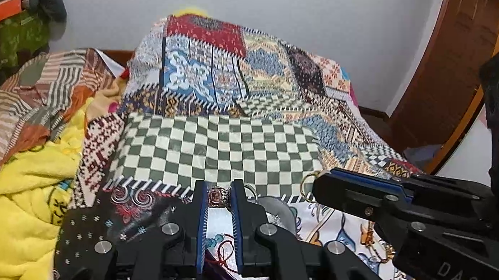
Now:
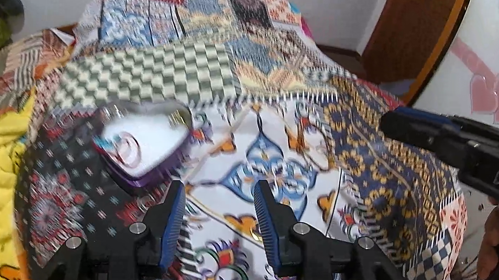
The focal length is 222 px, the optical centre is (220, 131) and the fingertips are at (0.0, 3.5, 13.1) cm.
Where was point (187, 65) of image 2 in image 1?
[279, 151]
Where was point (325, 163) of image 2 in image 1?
[384, 254]
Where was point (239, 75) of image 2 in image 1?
[325, 167]
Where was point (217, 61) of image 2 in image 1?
[307, 151]
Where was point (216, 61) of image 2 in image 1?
[306, 150]
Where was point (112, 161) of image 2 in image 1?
[219, 266]
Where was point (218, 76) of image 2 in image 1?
[310, 170]
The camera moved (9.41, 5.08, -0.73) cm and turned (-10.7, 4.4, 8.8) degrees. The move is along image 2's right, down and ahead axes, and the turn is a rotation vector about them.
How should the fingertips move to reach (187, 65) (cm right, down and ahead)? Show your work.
Match in image 1: (279, 151)
Lens distortion: small
Without the rotation = (279, 151) rotated by (10.7, -4.4, -8.8) degrees = (260, 102)
Parallax in x = 260 - 187 = 73 px
Pixels from centre = 260 - 220 = 40 px
Depth = (focal length · move right - pixels from centre · move ahead) / parallax = (222 · 9.41 - 40 · (-0.73)) / 73 = (2089.02 - (-29.2)) / 73 = 2118.22 / 73 = 29.0 cm
Right of the camera ≈ -4.5 cm
Down from the camera ≈ -9.0 cm
Offset = (right, down, depth) - fingertips = (-4.5, -9.0, 29.0) - (0.0, 3.5, 13.1) = (-4.5, -12.5, 15.9) cm
Between the fingers? no
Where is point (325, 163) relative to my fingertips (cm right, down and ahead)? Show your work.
Match in image 1: (384, 254)
Lens distortion: too large to triangulate
Depth by eye ≈ 25.0 cm
Right of the camera ≈ 12.9 cm
Down from the camera ≈ 3.9 cm
Offset = (right, down, depth) - fingertips = (12.9, 3.9, 25.0) - (0.0, 3.5, 13.1) = (12.9, 0.4, 11.9) cm
Between the fingers? no
